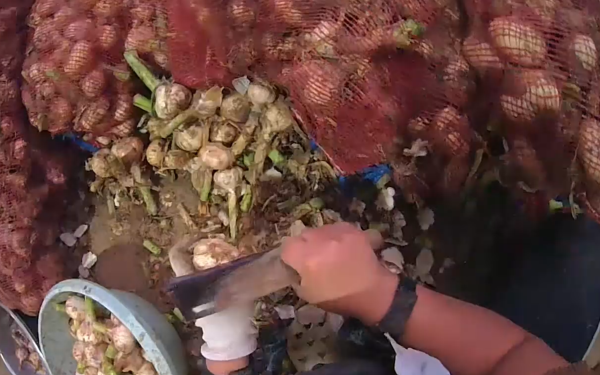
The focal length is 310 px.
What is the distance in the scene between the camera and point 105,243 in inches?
21.77

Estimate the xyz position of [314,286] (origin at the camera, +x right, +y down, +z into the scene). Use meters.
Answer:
(0.015, 0.092, 0.274)

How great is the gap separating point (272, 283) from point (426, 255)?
1.075 ft

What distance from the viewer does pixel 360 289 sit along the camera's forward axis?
0.280 meters

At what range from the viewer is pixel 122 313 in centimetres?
37.5

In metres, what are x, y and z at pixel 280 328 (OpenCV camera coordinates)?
(-0.024, 0.223, 0.447)

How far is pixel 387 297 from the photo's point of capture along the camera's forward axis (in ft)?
0.933

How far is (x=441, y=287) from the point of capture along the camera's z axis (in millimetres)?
484

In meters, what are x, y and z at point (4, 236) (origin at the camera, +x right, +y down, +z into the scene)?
(-0.526, 0.070, 0.349)

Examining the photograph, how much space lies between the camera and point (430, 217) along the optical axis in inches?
19.60

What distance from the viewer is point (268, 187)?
0.512 meters

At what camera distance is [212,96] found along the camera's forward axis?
0.446 m

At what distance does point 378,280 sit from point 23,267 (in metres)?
0.615

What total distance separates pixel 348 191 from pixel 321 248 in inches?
9.65

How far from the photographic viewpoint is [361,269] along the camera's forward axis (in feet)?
0.926
